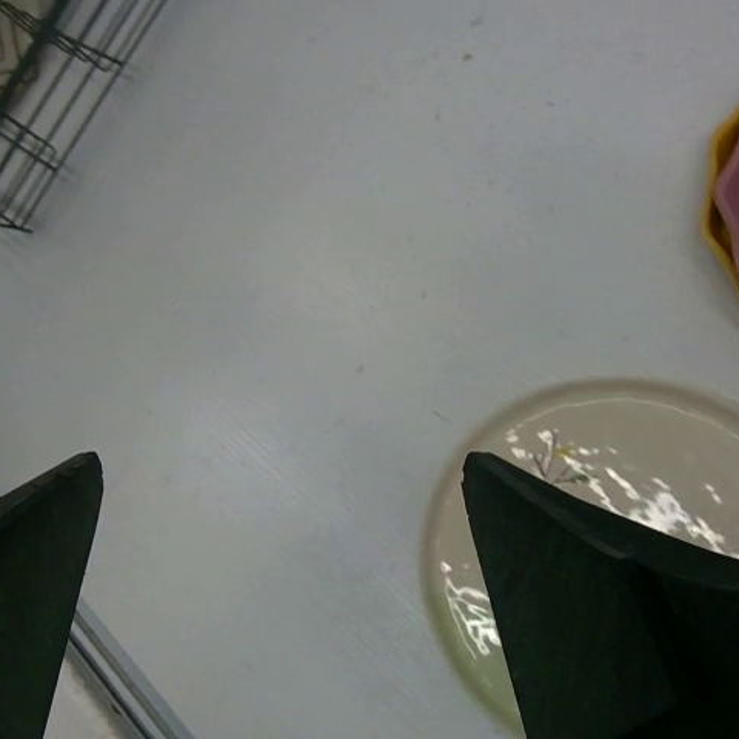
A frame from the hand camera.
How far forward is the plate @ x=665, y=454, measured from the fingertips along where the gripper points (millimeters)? ~101 mm
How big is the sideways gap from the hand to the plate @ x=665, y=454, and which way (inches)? right by 8.2 in
